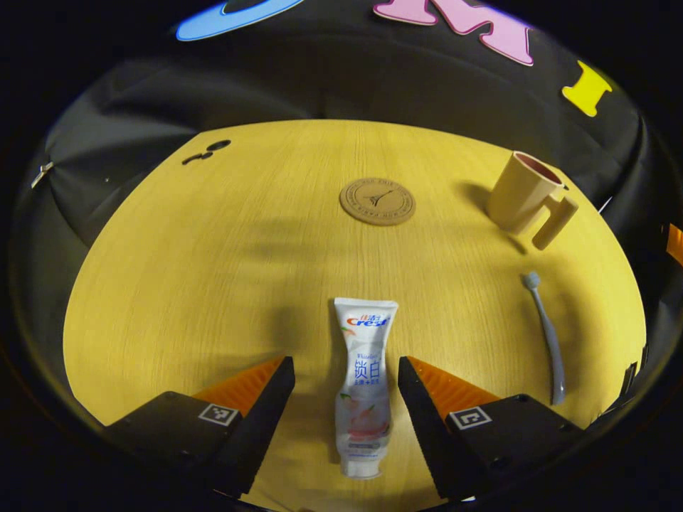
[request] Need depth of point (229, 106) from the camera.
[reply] Approximately 0.361 m.
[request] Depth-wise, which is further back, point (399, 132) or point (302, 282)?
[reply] Point (399, 132).
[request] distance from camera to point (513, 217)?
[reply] Approximately 0.220 m.
